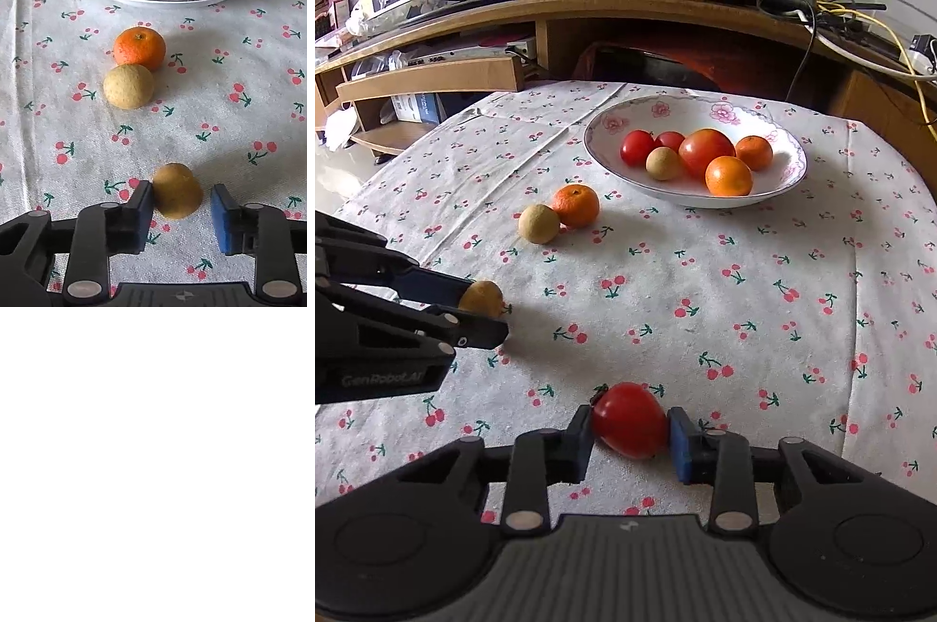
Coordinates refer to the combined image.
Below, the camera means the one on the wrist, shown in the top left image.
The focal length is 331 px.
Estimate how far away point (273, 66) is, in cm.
22.3
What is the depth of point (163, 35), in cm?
23.6
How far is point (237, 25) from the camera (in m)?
0.24
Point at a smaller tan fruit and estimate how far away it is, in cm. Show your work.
Position in the image: (177, 191)
Edge pixels: (163, 165), (187, 216)
Size in pixels = √((187 - 163)² + (216 - 165)²) = 56 px
Actual size ≈ 2.6 cm
Depth = focal length × actual size / size in pixels = 331 × 2.6 / 56 = 15.4 cm
